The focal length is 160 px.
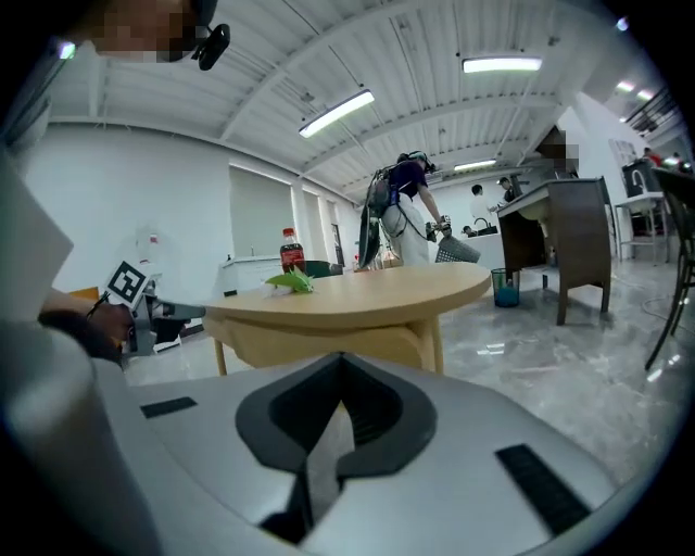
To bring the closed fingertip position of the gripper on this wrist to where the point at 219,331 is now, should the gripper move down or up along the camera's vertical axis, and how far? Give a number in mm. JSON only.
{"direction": "down", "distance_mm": 114}

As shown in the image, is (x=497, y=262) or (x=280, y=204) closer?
(x=497, y=262)

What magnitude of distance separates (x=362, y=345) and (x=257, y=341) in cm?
17.6

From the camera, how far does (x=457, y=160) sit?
10.609ft

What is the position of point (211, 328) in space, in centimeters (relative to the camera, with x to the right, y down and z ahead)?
(-44.6, 18.3, 44.3)

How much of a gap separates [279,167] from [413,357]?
3987mm

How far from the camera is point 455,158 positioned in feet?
10.31

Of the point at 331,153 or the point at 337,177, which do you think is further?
the point at 337,177

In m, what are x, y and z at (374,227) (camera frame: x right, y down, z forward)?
(0.194, -0.313, 1.086)

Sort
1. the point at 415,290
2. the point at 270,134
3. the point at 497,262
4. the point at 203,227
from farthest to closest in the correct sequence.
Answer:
the point at 270,134 > the point at 203,227 > the point at 497,262 > the point at 415,290

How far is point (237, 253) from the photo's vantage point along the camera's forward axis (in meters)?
2.28

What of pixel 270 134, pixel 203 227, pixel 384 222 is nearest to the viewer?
pixel 384 222

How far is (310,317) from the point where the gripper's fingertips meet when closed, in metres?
0.06

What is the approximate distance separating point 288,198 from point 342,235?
2.10 meters

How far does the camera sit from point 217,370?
779mm

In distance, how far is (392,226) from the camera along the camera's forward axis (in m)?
1.12

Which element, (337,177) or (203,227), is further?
(337,177)

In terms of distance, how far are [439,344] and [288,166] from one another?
3.81 m

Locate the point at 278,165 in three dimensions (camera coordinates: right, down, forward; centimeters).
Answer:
(-141.0, -227.8, 297.4)

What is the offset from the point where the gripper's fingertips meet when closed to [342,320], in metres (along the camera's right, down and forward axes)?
(0.005, -0.012, 0.032)

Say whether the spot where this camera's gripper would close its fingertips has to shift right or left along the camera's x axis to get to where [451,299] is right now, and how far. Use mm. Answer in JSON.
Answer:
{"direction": "right", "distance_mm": 98}

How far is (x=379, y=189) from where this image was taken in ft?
3.53

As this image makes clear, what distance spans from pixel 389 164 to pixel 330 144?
175.2 cm

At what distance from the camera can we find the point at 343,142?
276.0 centimetres

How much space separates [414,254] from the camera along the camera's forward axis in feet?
3.64

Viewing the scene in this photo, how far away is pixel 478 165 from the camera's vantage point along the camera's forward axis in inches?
123.31

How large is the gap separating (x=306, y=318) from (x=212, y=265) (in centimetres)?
241.3
